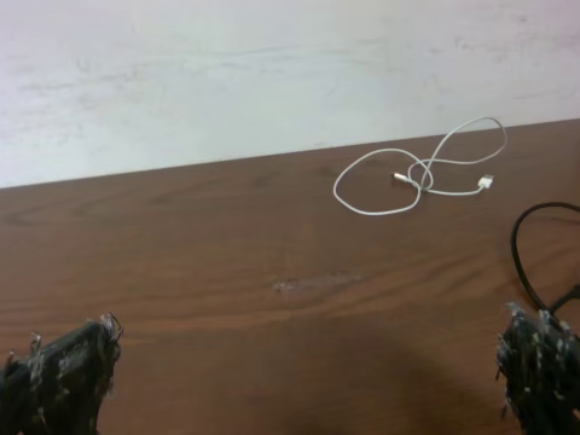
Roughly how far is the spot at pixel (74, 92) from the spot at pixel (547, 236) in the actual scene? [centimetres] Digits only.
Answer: 61.5
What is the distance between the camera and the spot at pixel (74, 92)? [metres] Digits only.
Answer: 0.549
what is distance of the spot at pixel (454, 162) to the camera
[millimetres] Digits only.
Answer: 539
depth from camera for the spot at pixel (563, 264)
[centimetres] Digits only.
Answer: 35.1
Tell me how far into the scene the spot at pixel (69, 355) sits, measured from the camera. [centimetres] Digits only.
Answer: 7.4
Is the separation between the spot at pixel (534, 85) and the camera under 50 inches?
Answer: yes
